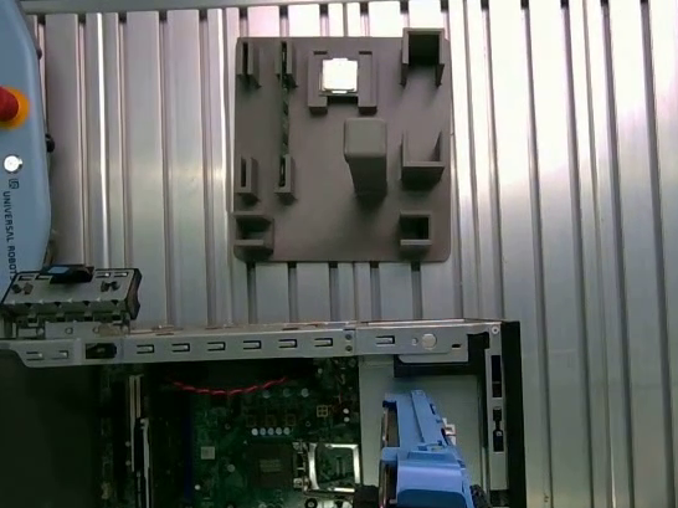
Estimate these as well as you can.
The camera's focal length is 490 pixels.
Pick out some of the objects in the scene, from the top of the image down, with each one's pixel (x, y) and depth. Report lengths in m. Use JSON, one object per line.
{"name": "silver square chip", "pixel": [339, 76], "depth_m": 0.456}
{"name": "gray plastic fixture plate", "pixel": [342, 144], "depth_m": 0.468}
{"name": "round silver metal object", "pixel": [13, 164], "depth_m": 0.433}
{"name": "gray metal bracket", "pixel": [35, 306], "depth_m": 0.339}

